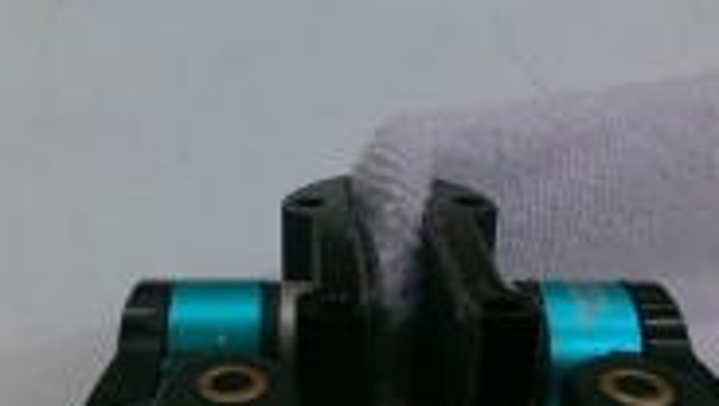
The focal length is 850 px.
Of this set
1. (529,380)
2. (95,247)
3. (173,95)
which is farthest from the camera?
(173,95)

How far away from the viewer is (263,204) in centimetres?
18.0

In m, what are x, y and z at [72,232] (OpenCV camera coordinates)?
(-0.058, 0.006, 0.167)

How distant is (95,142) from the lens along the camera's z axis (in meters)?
0.182

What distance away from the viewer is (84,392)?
5.82 inches

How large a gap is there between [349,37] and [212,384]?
0.522ft

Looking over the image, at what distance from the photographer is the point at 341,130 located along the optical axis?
0.648ft

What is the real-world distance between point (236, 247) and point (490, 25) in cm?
10.1

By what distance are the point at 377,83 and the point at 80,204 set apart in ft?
0.257

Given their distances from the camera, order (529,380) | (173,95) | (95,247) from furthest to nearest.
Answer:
(173,95), (95,247), (529,380)

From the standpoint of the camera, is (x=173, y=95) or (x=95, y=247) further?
(x=173, y=95)

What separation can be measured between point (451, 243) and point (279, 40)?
134 mm

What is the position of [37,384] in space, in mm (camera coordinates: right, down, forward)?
(-58, 33, 147)

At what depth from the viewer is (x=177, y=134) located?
18.8cm

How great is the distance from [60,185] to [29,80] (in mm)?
32

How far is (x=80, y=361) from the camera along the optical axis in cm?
15.1

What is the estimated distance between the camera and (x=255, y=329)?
8.2cm

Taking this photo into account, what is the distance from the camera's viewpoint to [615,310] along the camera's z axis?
0.084 meters

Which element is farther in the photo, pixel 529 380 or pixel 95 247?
pixel 95 247

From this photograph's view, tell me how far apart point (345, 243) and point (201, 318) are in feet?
0.058

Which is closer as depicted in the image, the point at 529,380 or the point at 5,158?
the point at 529,380

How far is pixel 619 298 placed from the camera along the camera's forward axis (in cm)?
8.5

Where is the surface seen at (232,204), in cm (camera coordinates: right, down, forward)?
(-2.7, 0.0, 17.9)
